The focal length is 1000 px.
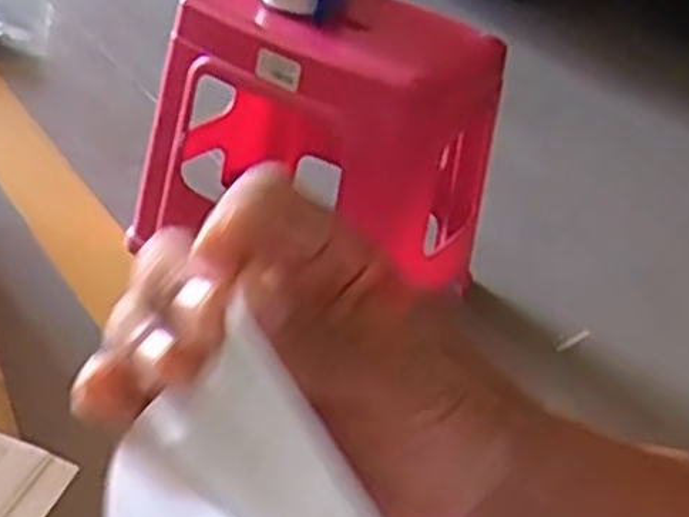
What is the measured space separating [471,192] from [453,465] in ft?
2.811

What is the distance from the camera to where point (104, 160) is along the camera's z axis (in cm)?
121.8

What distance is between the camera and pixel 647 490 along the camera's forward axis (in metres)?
0.305

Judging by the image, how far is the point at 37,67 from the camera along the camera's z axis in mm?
1371

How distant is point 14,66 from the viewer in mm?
1356

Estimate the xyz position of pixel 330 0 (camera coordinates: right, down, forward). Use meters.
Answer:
(-0.014, -0.246, 0.962)

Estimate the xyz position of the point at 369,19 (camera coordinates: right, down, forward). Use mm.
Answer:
(25, -249, 1054)

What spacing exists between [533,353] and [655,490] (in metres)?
0.848

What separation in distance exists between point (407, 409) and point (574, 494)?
7.5 centimetres

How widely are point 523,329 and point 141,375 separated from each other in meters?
0.940

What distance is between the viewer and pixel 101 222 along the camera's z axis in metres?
1.147

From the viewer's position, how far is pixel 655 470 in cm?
30.9

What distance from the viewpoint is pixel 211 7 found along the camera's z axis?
0.962 meters

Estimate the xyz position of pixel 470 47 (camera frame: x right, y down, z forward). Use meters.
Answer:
(0.121, -0.204, 0.988)

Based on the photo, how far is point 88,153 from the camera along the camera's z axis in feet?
4.043

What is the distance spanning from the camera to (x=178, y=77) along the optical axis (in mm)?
974

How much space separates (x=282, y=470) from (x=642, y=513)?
135 mm

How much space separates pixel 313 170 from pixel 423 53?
0.827 ft
